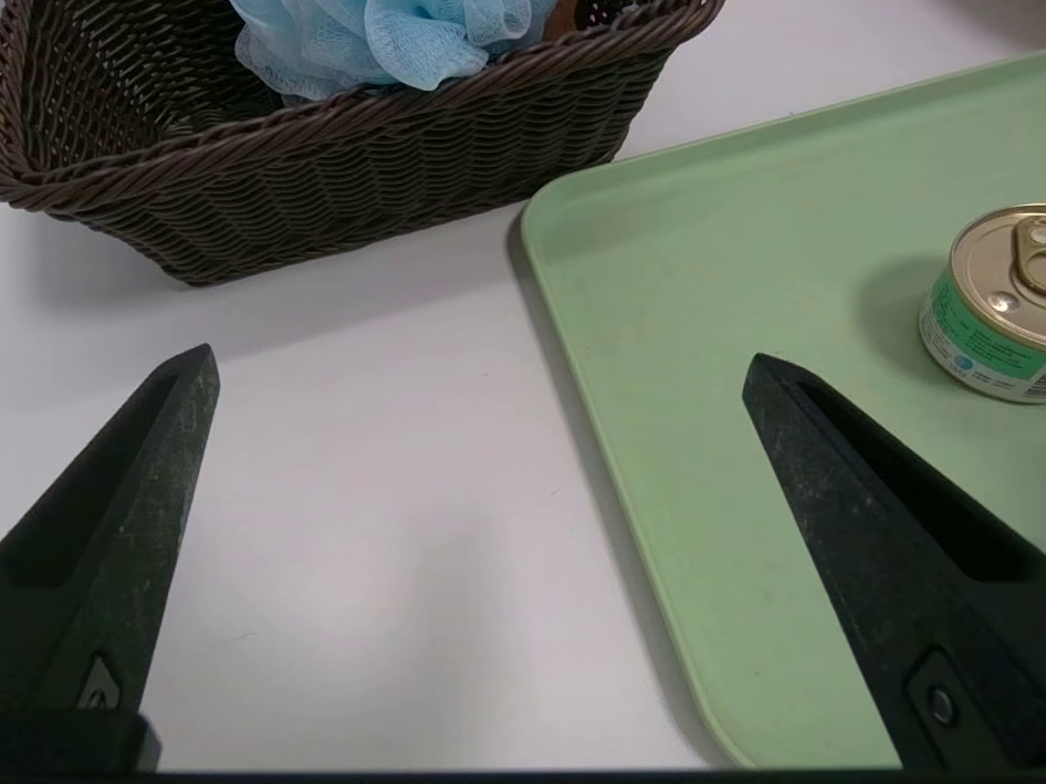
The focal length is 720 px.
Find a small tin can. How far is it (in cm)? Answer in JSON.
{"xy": [1035, 303], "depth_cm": 23.8}
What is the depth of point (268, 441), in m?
0.303
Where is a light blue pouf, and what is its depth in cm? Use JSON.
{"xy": [383, 27], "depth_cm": 23.9}
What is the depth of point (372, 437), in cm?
29.6
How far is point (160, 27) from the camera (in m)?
0.391
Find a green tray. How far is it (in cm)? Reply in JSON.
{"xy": [713, 319], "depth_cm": 29.8}
